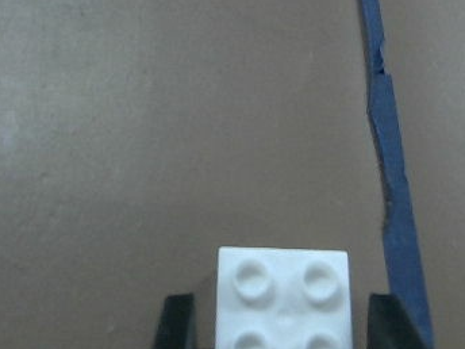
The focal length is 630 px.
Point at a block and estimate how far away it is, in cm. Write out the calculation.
Position in the image: (284, 318)
Edge pixels: (216, 319), (350, 323)
Span in pixels = sqrt((350 - 216)^2 + (323 - 319)^2) = 134 px
Real span: about 3.1 cm
Distance = focal length * real span / span in pixels = 630 * 3.1 / 134 = 14.6 cm
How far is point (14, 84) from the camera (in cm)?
19.3
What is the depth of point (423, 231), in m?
0.181
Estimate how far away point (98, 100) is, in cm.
19.3
